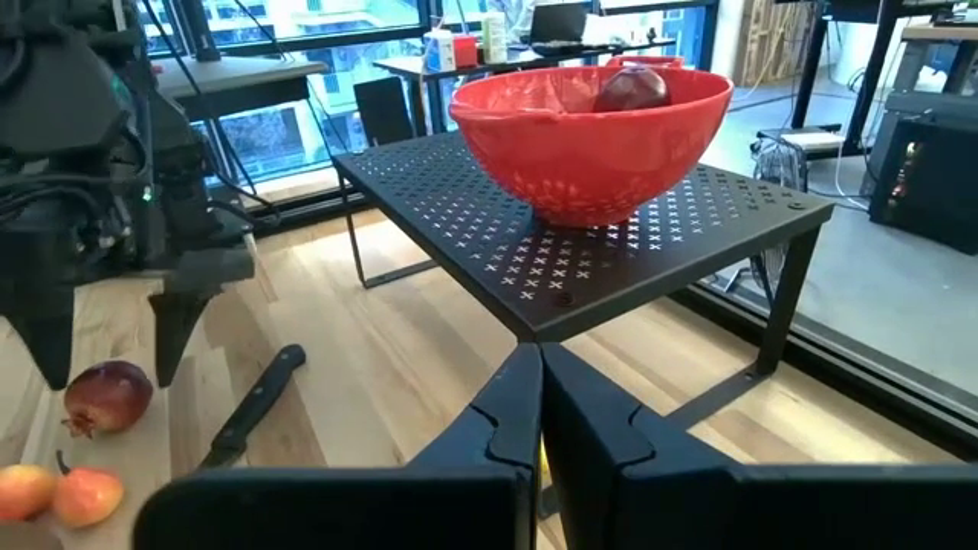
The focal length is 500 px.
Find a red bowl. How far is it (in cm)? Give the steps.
Pixel: (582, 161)
Endpoints: (469, 146), (706, 146)
Size in pixels = 706 - 469 = 237 px
Physical size ~ 11.5 cm
Depth = focal length * physical size / size in pixels = 500 * 11.5 / 237 = 24.3 cm
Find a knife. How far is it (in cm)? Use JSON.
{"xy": [229, 445], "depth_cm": 32.5}
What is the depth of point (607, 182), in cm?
23.7
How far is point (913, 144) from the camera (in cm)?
218.8
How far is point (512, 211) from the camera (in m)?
0.310
